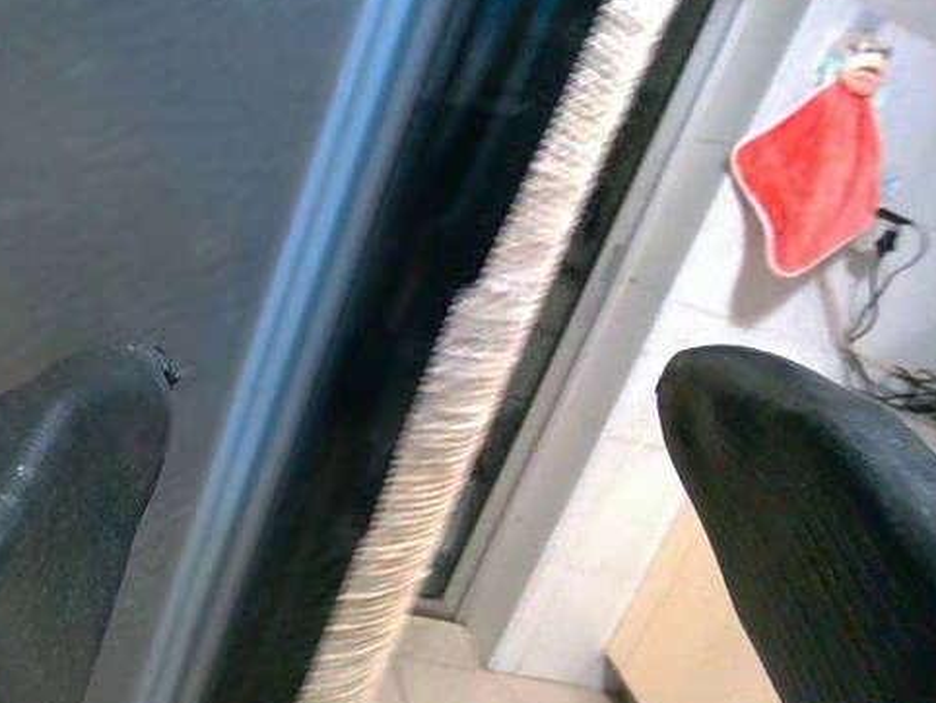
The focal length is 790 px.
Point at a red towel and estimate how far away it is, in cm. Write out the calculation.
Location: (808, 181)
Edge pixels: (787, 116), (879, 210)
Span in the image = √((879 - 787)² + (210 - 116)²) = 132 px
True span ≈ 19.0 cm
Depth = focal length × true span / span in the image = 790 × 19.0 / 132 = 113.7 cm
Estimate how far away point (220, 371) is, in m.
0.118
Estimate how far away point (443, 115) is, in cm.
10.8
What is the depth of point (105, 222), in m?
0.107
